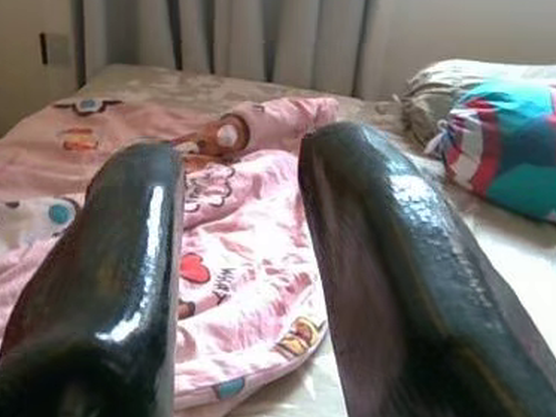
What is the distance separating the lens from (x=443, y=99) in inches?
46.53

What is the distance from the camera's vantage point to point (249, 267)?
2.592 ft

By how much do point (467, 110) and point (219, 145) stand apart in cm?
42.7

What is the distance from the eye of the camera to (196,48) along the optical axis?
145.6 centimetres

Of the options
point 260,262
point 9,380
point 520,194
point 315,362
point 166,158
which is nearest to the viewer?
point 9,380

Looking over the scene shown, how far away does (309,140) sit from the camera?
0.10 metres

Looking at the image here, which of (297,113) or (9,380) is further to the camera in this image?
(297,113)

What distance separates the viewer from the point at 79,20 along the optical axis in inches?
57.04

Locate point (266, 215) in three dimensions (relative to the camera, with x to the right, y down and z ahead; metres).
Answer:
(-0.020, 0.011, 0.912)

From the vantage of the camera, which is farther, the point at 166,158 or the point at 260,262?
the point at 260,262

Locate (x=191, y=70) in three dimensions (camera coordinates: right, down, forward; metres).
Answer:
(-0.216, -0.341, 1.478)

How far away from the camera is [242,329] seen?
2.185 feet

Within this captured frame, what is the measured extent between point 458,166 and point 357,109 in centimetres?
36.0

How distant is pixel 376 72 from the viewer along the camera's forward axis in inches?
56.60

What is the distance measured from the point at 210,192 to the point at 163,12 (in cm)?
70.4

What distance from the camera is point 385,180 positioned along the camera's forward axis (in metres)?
0.08

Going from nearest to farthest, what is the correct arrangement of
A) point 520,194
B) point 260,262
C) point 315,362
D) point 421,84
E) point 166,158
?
point 166,158
point 315,362
point 260,262
point 520,194
point 421,84

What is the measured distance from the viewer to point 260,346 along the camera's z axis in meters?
0.64

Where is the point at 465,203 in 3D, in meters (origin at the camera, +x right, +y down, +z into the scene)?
(0.315, -0.008, 1.056)

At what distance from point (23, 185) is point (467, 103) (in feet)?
2.46

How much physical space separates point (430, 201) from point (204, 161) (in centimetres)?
94.0

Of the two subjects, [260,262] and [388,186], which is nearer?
[388,186]

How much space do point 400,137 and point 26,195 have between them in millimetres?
750
